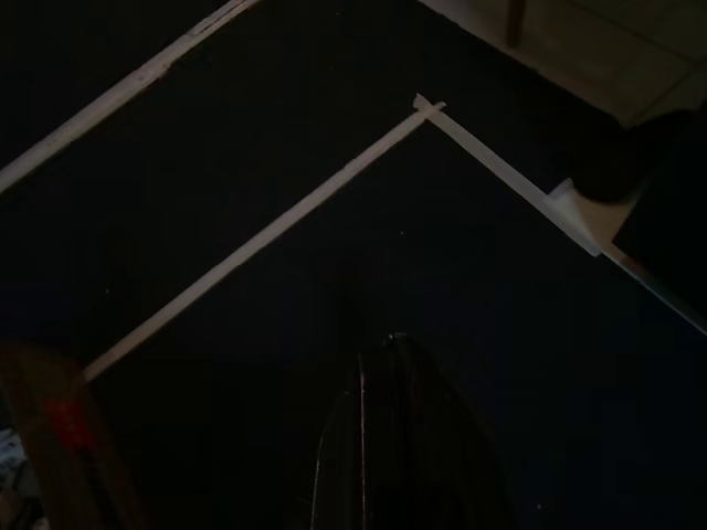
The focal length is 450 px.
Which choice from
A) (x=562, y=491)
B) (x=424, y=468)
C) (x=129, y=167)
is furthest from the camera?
(x=129, y=167)

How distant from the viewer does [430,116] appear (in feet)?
2.464

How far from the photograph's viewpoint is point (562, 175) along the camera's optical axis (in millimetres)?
668

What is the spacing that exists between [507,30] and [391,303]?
0.538 m

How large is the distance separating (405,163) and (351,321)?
0.896ft

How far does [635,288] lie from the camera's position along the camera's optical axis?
1.954ft

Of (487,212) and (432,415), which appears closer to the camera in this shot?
(432,415)

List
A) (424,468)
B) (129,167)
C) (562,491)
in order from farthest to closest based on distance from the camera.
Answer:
(129,167) > (562,491) > (424,468)

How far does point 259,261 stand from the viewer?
0.713 metres

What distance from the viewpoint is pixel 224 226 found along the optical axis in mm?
750

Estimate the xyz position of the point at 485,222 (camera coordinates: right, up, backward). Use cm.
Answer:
(19.6, 5.6, -66.3)

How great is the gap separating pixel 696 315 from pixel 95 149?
41.46 inches

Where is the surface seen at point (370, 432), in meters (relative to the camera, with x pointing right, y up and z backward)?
(0.003, -0.030, -0.076)

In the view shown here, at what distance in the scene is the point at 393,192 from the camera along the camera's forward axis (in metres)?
0.710

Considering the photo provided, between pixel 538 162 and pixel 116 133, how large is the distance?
2.614 feet

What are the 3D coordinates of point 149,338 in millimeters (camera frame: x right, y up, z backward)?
(-323, -124, -700)

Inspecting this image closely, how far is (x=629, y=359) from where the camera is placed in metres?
0.574

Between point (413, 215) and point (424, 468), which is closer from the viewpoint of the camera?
point (424, 468)

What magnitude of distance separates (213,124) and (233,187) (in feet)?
0.518

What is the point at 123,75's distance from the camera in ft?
3.123

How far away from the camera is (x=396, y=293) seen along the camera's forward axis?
649 millimetres

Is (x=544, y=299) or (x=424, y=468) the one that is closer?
(x=424, y=468)

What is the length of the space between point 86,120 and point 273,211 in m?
0.503
